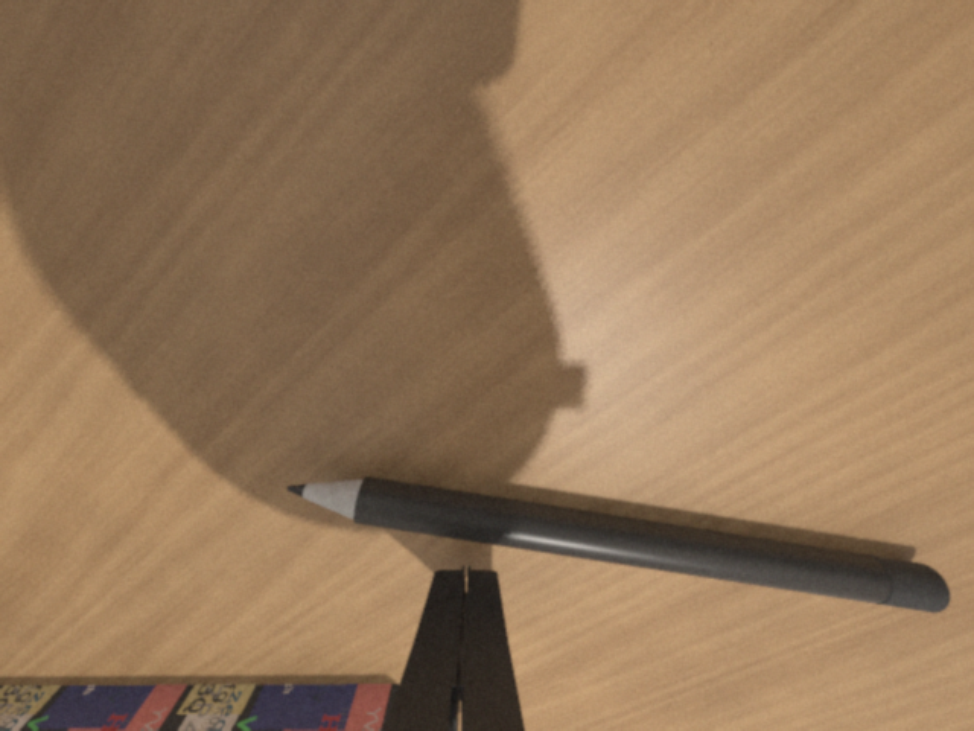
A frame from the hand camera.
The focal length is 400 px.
Operator: What is the fingertip distance to the pen?
Robot: 1.6 inches.
Operator: How far sideways must you move the gripper to be aligned with the surface at 85,393?
Robot: 3.2 inches left.
Operator: How far is the fingertip position from the surface at 52,590?
Robot: 4.7 inches.
Operator: Should the jaws be shifted right to match up with the surface at 50,489?
Robot: No.
